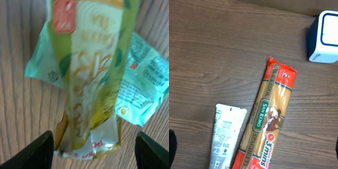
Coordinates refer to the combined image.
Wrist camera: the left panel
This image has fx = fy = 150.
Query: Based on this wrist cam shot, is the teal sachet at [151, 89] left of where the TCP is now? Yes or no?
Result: No.
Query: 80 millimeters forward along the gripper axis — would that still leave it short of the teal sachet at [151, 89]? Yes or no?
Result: No.
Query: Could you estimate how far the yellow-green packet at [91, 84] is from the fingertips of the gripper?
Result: I'd put it at 0.036 meters.
